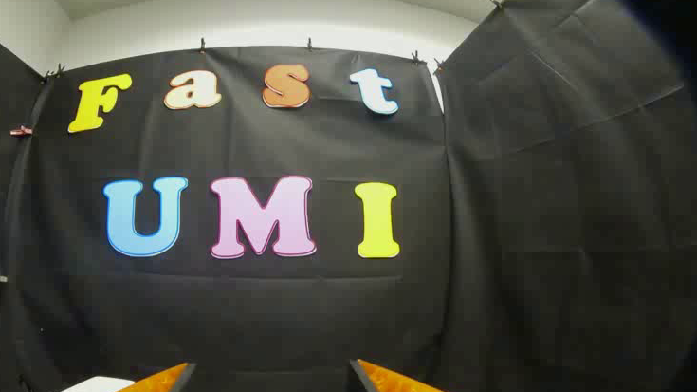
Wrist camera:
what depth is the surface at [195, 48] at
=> 146.7 centimeters.
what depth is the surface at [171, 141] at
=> 114.7 centimeters.
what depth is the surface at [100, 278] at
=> 82.0 centimeters.
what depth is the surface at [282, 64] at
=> 152.7 centimeters.
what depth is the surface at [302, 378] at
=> 90.6 centimeters.
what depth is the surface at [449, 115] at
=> 159.3 centimeters.
